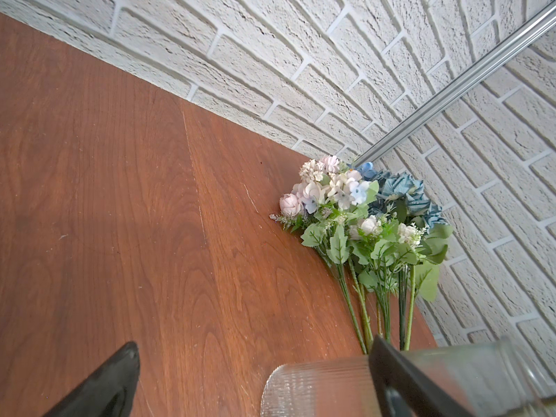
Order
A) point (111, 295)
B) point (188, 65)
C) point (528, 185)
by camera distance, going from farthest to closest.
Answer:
point (528, 185) → point (188, 65) → point (111, 295)

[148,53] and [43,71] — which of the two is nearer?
[43,71]

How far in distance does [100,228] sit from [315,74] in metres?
0.47

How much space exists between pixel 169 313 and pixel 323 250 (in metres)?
0.28

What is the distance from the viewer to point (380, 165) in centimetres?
78.6

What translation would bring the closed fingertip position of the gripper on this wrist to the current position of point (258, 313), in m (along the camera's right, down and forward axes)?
(-0.016, 0.066, 0.185)

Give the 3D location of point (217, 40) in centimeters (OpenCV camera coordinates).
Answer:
(-10.0, -25.6, 38.1)

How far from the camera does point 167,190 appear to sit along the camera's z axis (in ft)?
0.92

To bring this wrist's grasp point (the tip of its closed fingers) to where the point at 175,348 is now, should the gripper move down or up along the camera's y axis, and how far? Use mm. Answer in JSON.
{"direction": "down", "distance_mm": 64}

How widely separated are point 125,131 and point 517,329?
835 millimetres

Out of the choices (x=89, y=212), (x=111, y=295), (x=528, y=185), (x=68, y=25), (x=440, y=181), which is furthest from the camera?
(x=440, y=181)

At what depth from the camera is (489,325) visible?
22.98 inches

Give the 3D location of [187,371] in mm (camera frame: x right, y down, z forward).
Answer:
(-80, 135, 195)

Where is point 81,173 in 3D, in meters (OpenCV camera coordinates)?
(-0.198, -0.033, 0.218)

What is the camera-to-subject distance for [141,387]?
16.8 cm

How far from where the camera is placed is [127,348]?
0.270ft

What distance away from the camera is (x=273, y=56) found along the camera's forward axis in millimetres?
435

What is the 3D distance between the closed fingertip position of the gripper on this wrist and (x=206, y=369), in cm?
15.5

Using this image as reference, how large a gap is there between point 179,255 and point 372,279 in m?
0.36

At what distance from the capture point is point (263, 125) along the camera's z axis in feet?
1.80

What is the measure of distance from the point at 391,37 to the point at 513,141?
0.36 metres

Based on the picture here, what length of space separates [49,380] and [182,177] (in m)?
0.23

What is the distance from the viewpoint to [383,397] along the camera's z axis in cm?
8.6

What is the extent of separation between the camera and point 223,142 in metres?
0.42

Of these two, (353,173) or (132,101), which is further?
(353,173)

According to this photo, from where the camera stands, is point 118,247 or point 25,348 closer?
point 25,348

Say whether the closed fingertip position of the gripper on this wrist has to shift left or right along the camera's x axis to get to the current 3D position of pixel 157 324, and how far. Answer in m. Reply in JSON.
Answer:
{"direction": "left", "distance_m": 0.100}
